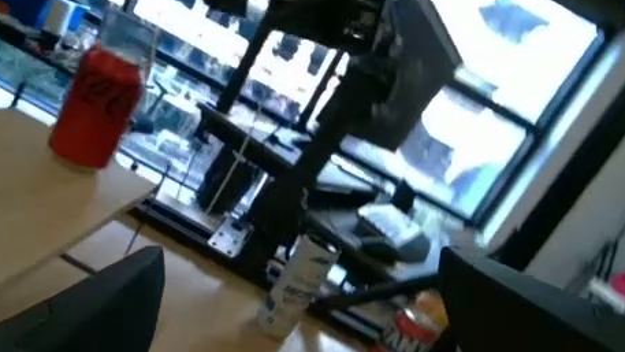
the red can at (104,93) offset from the jaw tips along pointing direction: 34.5 cm
hand lateral shift for the red can at (104,93): 16.3 cm left
